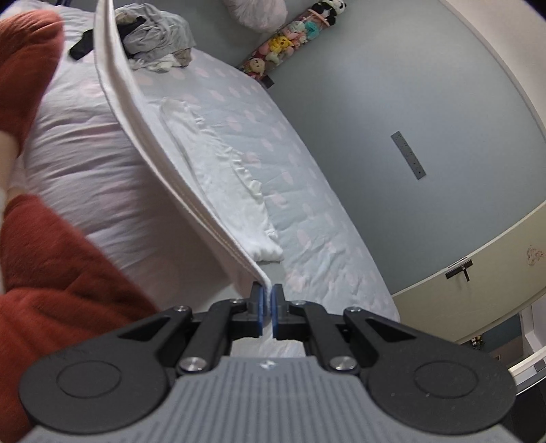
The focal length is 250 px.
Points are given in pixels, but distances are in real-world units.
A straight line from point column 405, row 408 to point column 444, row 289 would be 2294 mm long.
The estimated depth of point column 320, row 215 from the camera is 1037 mm.
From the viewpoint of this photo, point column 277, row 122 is 1238 mm away.
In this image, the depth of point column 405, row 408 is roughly 38 mm.
